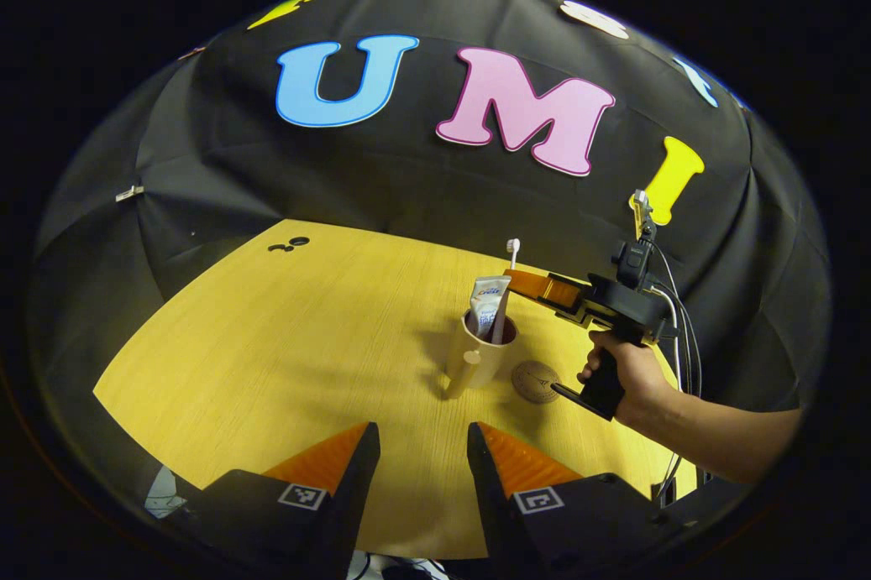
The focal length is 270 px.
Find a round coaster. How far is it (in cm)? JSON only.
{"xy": [532, 374], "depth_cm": 41.6}
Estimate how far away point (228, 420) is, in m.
0.25
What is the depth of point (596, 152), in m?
0.42
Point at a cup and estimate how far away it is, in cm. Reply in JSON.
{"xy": [461, 370], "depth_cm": 30.2}
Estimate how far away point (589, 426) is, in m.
0.34
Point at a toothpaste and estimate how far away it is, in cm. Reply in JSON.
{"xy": [491, 286], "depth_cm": 31.3}
